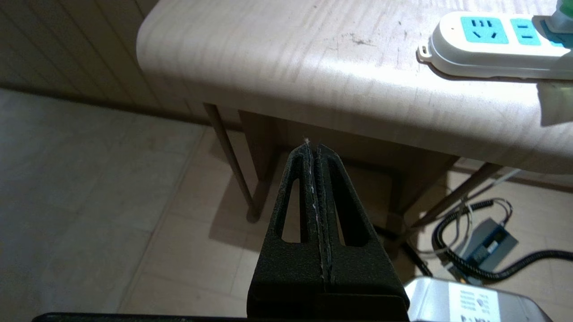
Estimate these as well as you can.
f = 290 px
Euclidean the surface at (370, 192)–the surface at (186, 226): 66 cm
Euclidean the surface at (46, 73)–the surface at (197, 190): 82 cm
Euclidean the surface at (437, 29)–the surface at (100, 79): 125 cm
